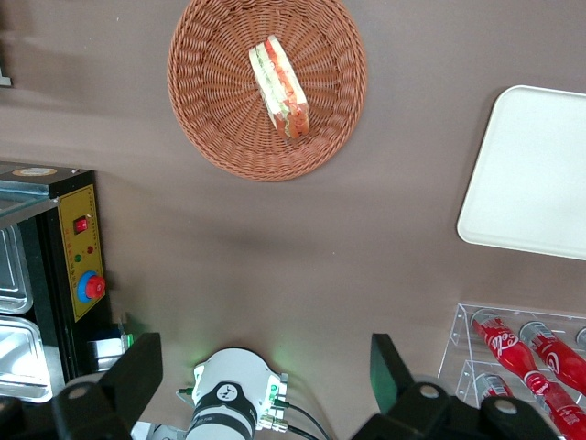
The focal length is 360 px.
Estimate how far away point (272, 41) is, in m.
0.52
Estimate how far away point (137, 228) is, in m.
0.68
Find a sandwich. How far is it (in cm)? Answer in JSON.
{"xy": [279, 85], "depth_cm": 47.5}
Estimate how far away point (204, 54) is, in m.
0.55
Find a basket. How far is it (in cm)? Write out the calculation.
Location: (210, 109)
Edges: (168, 91), (365, 91)
Size in the image = 365 − 168 = 197 px
True size ≈ 29.3 cm
Depth = focal length × true size / size in the image = 360 × 29.3 / 197 = 53.5 cm
